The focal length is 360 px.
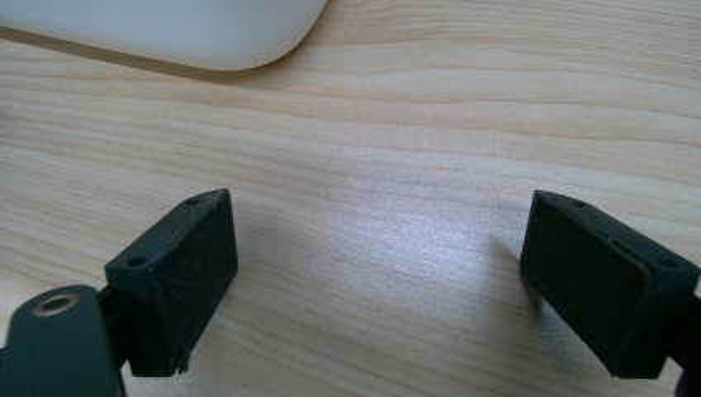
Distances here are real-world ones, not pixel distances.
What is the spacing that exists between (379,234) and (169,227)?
57 mm

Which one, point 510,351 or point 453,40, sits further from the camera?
point 453,40

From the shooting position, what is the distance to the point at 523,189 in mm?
112

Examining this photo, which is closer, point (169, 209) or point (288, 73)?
point (169, 209)

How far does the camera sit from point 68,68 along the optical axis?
5.28 inches

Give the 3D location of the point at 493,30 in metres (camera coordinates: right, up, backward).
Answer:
(0.059, 0.068, -0.145)

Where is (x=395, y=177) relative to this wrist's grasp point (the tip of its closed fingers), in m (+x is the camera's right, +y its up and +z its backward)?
(0.006, 0.013, -0.001)

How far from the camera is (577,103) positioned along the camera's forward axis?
0.13 m

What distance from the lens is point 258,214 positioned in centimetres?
10.7

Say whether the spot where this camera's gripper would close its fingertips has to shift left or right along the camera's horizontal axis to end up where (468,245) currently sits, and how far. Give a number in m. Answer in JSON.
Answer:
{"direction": "right", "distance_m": 0.025}

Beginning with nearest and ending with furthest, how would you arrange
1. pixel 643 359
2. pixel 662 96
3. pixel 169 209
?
pixel 643 359 → pixel 169 209 → pixel 662 96

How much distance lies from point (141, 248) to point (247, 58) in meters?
0.08

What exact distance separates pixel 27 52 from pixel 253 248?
4.93 inches

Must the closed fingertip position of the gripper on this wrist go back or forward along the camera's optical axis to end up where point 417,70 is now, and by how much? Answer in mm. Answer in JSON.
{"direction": "forward", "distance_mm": 22}

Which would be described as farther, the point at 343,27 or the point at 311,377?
the point at 343,27

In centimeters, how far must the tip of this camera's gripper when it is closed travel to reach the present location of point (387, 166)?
1.7

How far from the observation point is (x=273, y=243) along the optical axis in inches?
4.05

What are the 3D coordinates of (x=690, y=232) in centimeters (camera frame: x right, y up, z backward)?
(10.0, -1.0, -10.5)

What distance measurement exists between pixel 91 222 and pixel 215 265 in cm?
5.5

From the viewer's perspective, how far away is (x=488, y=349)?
0.09 meters

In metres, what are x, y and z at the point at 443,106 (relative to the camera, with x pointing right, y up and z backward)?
(0.033, 0.032, -0.127)

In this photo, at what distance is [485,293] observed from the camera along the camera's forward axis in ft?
0.32

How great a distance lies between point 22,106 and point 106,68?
3.0 cm

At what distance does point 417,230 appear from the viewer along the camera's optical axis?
105 millimetres

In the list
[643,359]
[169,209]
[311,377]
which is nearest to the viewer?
[643,359]

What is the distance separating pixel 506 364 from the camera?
0.09 metres

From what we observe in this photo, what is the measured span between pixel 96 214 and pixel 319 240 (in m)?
0.07
